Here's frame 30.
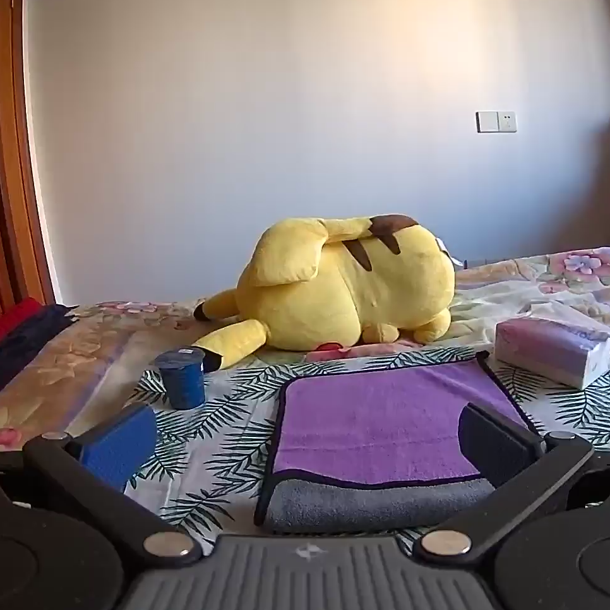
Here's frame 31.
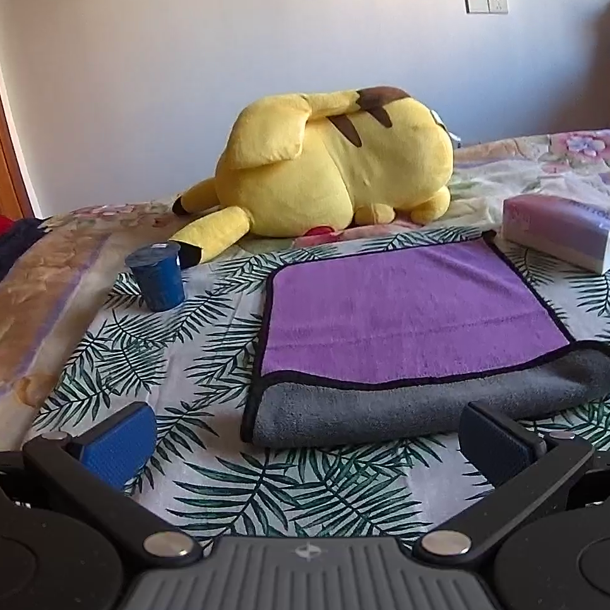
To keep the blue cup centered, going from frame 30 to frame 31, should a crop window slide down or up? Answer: up
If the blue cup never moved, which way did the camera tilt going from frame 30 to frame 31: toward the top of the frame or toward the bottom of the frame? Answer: toward the bottom of the frame
